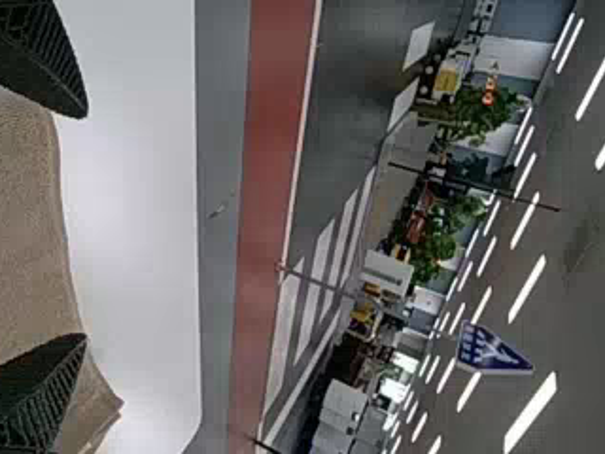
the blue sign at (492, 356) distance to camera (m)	2.871
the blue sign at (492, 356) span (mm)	490
